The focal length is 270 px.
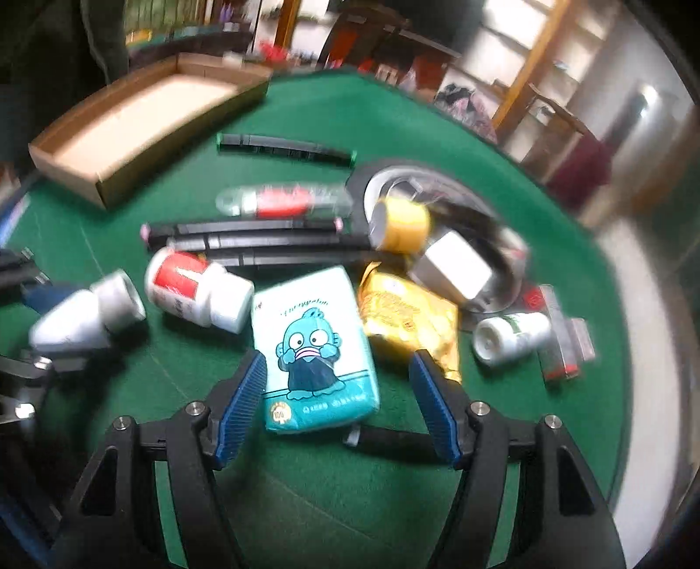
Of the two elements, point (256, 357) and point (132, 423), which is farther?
point (256, 357)

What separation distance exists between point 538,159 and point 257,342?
1.29 metres

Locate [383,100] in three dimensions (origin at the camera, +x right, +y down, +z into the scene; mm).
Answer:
(91, -359, 417)

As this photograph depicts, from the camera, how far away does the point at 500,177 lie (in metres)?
0.36

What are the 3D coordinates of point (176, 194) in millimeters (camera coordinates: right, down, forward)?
(-133, -81, 191)

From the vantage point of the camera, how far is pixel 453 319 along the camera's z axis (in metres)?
0.16

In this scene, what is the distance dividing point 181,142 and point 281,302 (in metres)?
0.22

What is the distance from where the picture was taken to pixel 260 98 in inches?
12.25

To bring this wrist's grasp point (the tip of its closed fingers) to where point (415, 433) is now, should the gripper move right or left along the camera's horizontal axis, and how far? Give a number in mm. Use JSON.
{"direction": "right", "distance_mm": 45}

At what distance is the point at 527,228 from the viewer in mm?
302

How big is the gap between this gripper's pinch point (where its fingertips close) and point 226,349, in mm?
64

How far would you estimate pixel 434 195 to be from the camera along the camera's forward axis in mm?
268

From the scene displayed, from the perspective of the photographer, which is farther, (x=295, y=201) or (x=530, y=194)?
(x=530, y=194)

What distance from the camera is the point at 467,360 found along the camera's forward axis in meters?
0.17

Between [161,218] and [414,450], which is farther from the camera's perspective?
[161,218]

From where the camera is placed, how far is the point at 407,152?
0.31m

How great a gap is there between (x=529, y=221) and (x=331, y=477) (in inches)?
15.86

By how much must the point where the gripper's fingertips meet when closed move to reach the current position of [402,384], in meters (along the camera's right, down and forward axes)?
(0.040, 0.021, 0.026)

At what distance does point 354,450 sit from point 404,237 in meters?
0.13

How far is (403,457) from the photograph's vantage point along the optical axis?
0.13 m

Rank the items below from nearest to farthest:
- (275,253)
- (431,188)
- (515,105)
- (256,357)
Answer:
(256,357)
(275,253)
(431,188)
(515,105)

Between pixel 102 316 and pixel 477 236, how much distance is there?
0.26 m

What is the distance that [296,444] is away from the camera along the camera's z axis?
124 mm

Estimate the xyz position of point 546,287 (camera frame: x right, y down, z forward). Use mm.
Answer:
(193, -3, 193)

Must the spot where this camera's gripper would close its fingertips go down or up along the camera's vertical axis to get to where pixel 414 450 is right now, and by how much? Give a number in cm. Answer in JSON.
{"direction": "down", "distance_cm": 5.5}

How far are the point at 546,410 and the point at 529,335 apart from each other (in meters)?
0.09

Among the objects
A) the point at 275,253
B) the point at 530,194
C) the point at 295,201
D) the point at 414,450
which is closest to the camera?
the point at 414,450
